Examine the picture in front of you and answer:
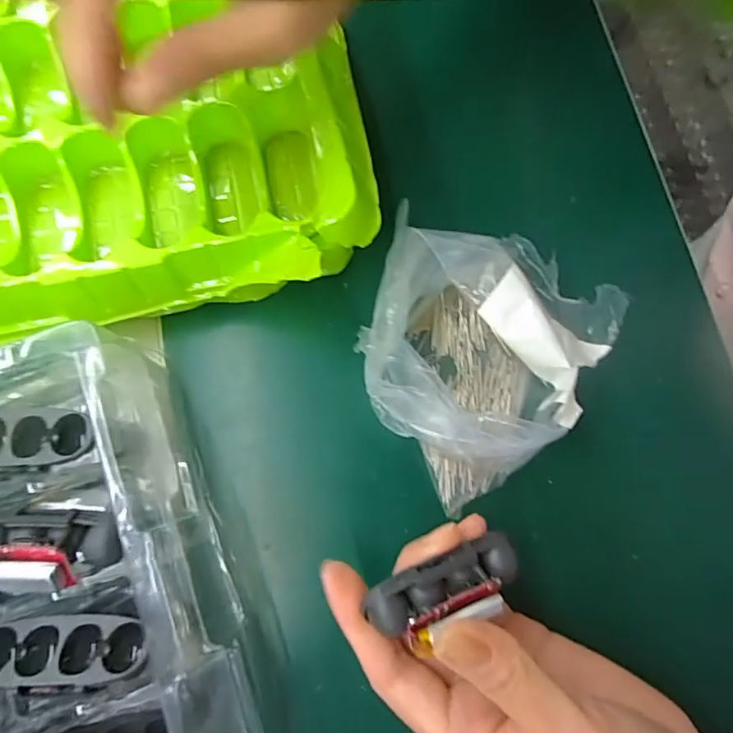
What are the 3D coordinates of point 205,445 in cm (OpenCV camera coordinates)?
(-8.1, 4.0, 25.6)

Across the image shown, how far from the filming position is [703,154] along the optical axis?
829 millimetres

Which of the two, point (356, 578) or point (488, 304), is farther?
point (488, 304)

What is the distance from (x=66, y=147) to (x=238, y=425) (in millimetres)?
161

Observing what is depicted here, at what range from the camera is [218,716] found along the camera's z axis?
0.712ft

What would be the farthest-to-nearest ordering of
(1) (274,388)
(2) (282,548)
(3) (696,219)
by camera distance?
(3) (696,219) > (1) (274,388) > (2) (282,548)

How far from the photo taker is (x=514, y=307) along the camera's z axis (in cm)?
25.2

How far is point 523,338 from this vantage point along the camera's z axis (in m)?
0.252

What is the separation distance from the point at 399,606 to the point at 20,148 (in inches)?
10.81

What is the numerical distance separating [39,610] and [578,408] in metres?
0.241

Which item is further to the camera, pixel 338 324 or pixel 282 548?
pixel 338 324

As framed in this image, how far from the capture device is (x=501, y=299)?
25.4 centimetres

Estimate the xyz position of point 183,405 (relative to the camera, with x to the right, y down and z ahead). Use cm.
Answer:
(-9.4, 2.0, 26.1)

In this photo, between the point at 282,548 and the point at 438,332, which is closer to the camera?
the point at 282,548

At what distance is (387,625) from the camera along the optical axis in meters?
0.182

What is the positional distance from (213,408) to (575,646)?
20.2cm

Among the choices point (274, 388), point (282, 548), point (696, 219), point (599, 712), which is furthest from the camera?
point (696, 219)

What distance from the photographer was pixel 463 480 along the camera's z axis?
10.05 inches

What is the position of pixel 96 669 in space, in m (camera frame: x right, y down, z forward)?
(-0.096, 0.108, 0.181)

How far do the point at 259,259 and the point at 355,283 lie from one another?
60mm

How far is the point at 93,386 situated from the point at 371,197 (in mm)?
152

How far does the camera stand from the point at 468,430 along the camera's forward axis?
225 mm

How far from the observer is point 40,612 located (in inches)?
7.65
